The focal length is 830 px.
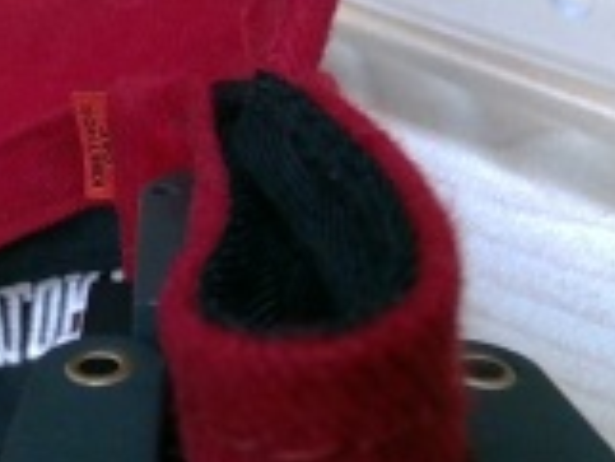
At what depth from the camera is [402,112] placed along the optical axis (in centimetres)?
24.0

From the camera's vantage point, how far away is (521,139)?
22.8 centimetres

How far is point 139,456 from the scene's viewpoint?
6.6 centimetres

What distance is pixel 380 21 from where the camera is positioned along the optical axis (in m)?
0.257

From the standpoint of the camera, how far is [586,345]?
201mm

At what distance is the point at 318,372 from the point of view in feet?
0.180

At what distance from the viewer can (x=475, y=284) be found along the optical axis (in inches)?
8.39

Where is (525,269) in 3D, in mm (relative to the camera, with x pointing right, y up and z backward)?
(51, -9, -212)

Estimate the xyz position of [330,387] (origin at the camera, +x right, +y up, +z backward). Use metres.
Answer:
(0.001, -0.010, -0.055)

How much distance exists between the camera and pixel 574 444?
0.245ft

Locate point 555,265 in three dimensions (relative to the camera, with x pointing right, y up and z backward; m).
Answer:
(0.058, -0.008, -0.211)

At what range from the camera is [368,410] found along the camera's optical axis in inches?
2.23
